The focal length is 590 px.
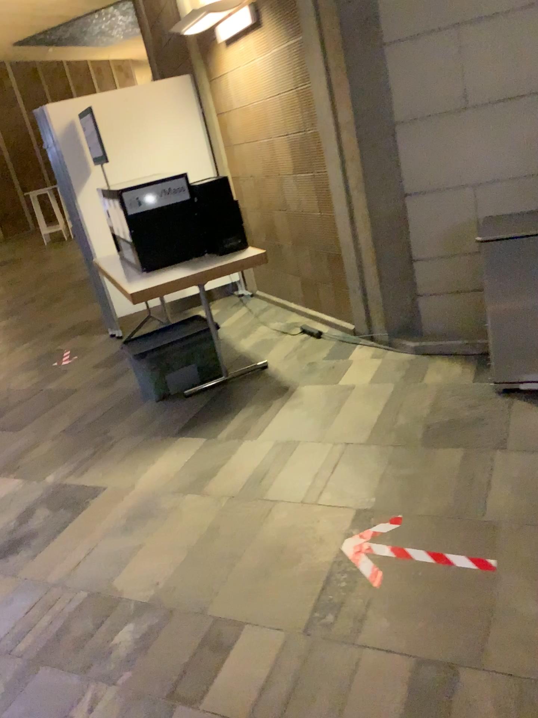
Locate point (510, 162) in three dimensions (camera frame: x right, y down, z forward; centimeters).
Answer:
(128, -99, 313)

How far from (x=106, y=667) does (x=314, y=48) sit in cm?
305

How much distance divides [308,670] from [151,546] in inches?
35.1

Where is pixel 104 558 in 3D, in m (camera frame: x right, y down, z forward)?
(-0.65, 0.82, 2.34)

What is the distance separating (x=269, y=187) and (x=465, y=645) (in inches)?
134

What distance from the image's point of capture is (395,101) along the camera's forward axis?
3.24m

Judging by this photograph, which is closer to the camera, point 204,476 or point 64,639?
point 64,639

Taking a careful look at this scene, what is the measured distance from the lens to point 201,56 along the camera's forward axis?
4723 mm

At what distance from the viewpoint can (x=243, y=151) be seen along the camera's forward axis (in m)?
4.53

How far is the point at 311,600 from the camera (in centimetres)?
190

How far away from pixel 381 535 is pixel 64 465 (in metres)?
1.84

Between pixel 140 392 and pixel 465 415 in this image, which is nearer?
pixel 465 415

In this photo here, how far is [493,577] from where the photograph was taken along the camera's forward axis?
71.7 inches

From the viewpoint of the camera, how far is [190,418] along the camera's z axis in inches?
133

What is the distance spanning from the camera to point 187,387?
147 inches

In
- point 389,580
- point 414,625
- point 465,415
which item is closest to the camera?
point 414,625

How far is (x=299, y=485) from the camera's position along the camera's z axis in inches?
99.3

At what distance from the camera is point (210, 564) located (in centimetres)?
217

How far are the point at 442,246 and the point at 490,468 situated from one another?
1.55 metres

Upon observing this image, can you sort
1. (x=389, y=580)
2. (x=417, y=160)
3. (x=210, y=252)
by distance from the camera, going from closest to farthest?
(x=389, y=580) < (x=417, y=160) < (x=210, y=252)

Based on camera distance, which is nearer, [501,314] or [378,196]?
[501,314]

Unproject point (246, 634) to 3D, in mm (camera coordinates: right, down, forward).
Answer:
(-65, 873, 1834)

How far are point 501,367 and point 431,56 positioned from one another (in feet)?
5.43
